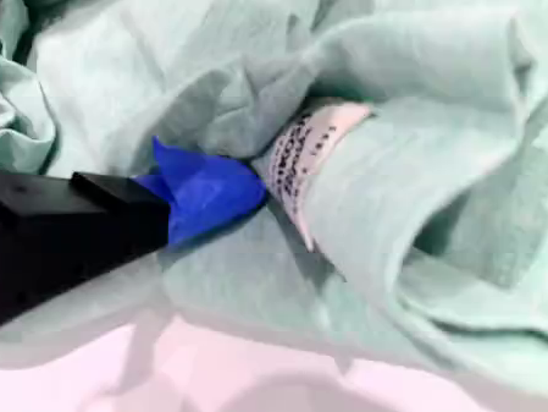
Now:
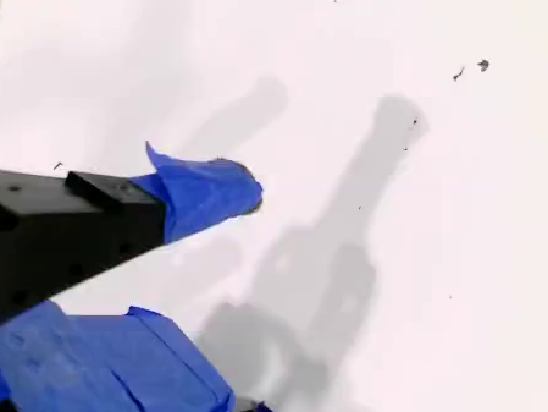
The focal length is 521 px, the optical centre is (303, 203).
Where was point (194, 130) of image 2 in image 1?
out of view
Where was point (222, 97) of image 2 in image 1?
out of view
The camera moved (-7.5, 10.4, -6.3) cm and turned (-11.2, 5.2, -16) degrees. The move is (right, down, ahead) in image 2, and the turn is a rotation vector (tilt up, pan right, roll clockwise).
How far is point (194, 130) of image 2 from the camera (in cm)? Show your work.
Same point in image 1: out of view, so can't triangulate
Estimated depth ≈ 21.5 cm
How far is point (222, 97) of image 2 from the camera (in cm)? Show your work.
Same point in image 1: out of view, so can't triangulate
Estimated depth ≈ 21.5 cm
